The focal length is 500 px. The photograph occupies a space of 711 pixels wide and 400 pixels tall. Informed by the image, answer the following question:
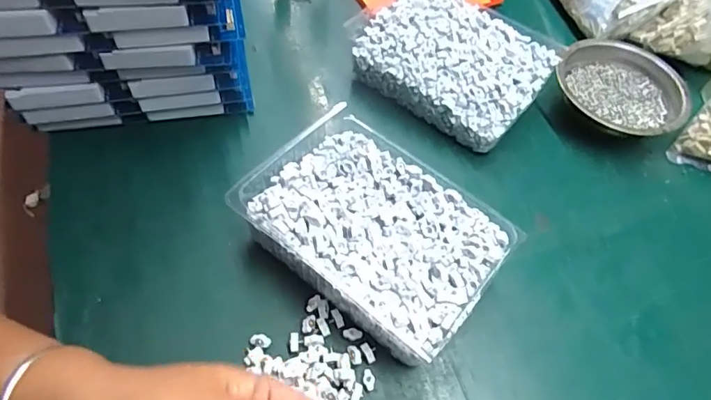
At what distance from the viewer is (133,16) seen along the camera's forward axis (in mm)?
351

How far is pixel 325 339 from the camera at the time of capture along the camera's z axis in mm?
356

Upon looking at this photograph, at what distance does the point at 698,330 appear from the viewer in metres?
0.384

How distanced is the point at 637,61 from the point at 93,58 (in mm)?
512

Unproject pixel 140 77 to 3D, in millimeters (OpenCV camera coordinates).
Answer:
(-174, -99, 403)

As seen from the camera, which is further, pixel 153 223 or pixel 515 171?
pixel 515 171

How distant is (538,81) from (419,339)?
27.8 cm

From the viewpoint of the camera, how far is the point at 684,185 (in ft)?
1.540

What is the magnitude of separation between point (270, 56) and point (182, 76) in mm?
140

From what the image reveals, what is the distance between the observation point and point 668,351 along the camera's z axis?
37.1cm

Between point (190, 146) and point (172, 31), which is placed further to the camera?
point (190, 146)

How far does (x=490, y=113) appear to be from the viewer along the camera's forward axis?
0.448 metres

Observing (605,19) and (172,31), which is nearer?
(172,31)

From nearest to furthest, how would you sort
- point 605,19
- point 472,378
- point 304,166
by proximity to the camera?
1. point 472,378
2. point 304,166
3. point 605,19

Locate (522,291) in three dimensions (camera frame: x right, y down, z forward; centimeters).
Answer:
(13.2, 7.2, 39.3)

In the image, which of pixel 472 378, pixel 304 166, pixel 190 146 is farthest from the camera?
pixel 190 146

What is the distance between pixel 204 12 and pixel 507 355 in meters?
0.338

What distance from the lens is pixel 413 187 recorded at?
0.392 metres

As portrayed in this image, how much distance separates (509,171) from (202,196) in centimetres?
27.6

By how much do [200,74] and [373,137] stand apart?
0.502ft

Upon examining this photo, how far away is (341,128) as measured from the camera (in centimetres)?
41.5

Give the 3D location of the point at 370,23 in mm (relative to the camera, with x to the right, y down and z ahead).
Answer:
(15, -173, 487)

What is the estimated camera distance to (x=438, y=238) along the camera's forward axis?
0.368 m
